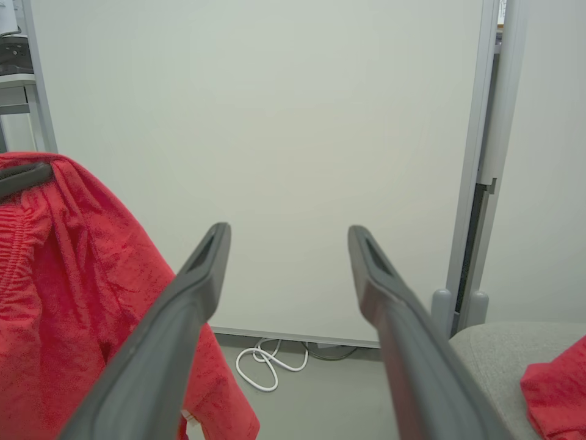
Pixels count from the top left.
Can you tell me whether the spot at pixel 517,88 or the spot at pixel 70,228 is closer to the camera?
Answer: the spot at pixel 70,228
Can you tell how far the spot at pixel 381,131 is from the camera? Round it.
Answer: 60 cm
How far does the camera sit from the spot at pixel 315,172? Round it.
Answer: 65 cm
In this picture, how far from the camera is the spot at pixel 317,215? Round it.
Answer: 68 cm
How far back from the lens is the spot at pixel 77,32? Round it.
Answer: 64 cm
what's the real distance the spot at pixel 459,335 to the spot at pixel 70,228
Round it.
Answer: 49 cm
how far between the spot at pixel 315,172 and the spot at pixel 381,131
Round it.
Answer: 16 cm
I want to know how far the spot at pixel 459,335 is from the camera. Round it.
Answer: 44 cm
